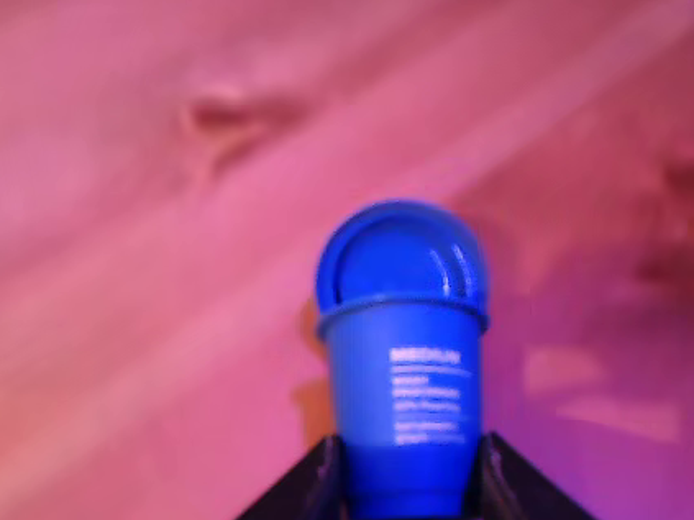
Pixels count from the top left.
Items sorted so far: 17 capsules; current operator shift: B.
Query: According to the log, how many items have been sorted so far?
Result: The log states that 17 capsules have been sorted so far.
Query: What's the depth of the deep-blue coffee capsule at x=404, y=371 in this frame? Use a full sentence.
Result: Measured from the camera, the deep-blue coffee capsule at x=404, y=371 is 12.0 cm away.
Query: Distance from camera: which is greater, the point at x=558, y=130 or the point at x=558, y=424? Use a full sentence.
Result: In terms of distance to the camera, between the point at x=558, y=130 and the point at x=558, y=424 the larger belongs to the point at x=558, y=130.
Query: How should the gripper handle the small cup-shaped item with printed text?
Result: It should hold the sides with gentle, even pressure so that the item is neither crushed nor dropped.
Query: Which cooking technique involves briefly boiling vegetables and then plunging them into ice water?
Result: Blanching
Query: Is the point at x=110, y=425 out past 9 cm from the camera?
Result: yes
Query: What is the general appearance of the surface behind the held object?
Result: It is a pinkish surface with diagonal bands and a few darker marks, shading to purple at the lower right.
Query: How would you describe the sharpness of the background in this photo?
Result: The background is noticeably blurred and lacks fine detail.
